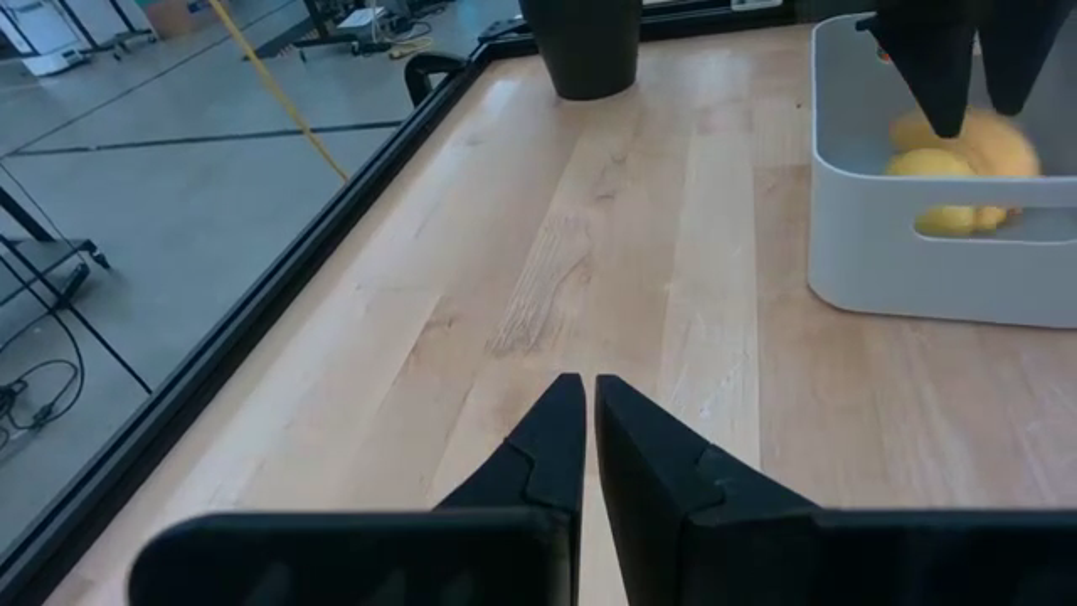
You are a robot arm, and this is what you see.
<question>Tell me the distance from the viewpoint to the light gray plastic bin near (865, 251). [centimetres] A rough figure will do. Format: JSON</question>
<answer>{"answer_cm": 24}</answer>
